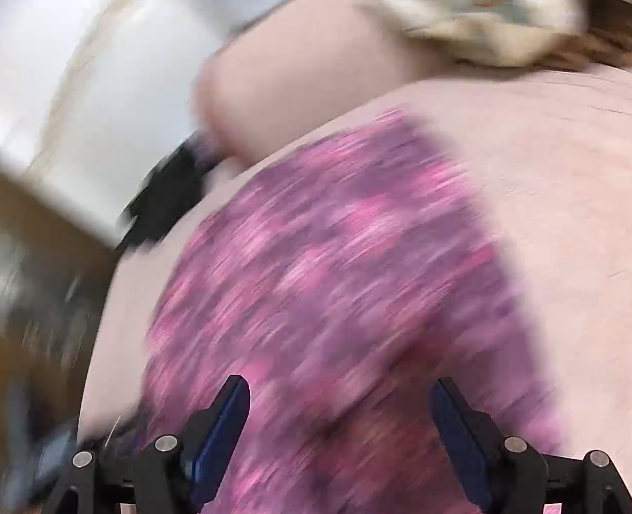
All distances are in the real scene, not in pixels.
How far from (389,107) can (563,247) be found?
0.309m

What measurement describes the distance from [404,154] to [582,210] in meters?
0.178

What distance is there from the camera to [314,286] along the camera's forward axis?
26.7cm

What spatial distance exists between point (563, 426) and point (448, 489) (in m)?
0.069

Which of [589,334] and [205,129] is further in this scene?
[205,129]

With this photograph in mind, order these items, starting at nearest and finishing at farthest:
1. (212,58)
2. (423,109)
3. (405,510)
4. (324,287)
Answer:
(405,510)
(324,287)
(423,109)
(212,58)

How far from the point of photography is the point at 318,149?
37.2cm

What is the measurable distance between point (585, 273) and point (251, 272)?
304 millimetres

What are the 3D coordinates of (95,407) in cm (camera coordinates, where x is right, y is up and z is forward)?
(-48.2, -29.9, 49.8)

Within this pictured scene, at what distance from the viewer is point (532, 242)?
174mm

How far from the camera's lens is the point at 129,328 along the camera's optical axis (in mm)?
531

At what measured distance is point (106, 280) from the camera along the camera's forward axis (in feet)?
3.544

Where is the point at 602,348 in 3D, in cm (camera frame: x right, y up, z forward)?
(15.4, -4.4, 11.2)

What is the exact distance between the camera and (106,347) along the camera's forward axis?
59.9cm

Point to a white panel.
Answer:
[64, 97]

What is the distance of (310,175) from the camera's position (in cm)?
35.1

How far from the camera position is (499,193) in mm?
211

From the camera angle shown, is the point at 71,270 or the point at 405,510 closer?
the point at 405,510
